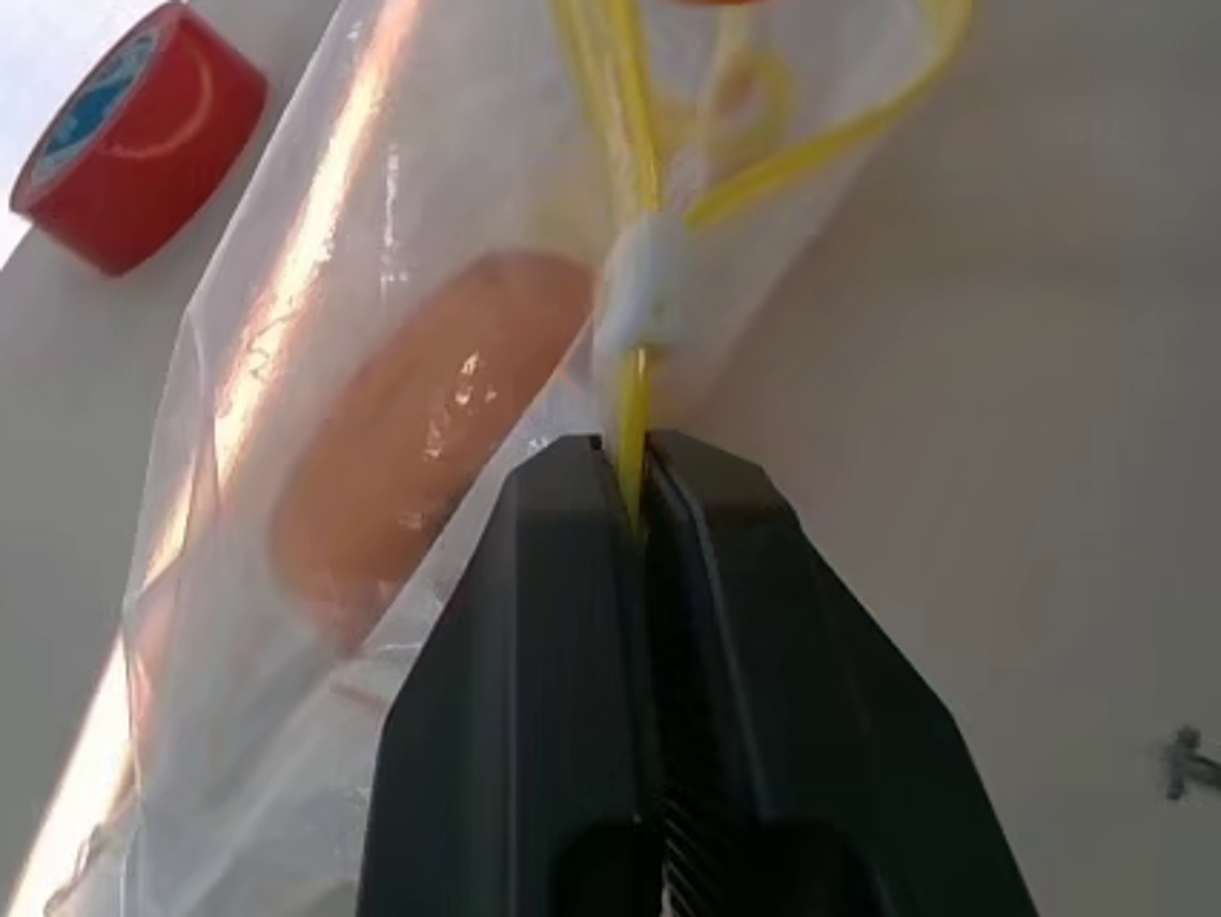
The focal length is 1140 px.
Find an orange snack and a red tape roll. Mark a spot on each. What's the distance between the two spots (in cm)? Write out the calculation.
Orange snack: at (414, 428), depth: about 20.1 cm
Red tape roll: at (141, 144), depth: about 43.7 cm
Offset in the image plane: about 16.0 cm
Depth offset = 43.7 - 20.1 = 23.6 cm
Total distance = sqrt(offset in the image plane^2 + depth offset^2) = sqrt(16.0^2 + 23.6^2) = 28.5 cm
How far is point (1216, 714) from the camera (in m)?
0.116
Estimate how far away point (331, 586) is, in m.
0.206
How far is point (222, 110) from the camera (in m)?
0.452
